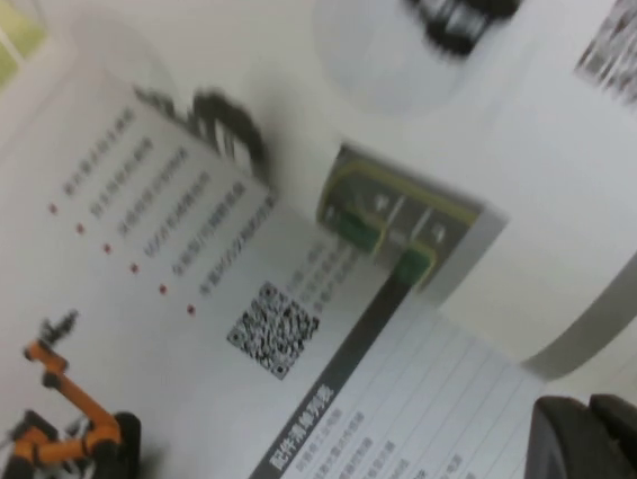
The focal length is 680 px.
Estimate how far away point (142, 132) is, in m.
0.243
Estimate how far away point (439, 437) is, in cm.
21.9
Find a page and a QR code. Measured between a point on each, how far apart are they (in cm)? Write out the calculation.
Page: pixel (307, 401), depth ~ 21.9 cm
QR code: pixel (272, 329), depth ~ 22.5 cm
Gap in the image plane ~ 2.6 cm
Depth gap = 22.5 - 21.9 = 0.6 cm
Straight-line distance = sqrt(gap in the image plane**2 + depth gap**2) = sqrt(2.6**2 + 0.6**2) = 2.7 cm
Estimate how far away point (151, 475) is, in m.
0.209
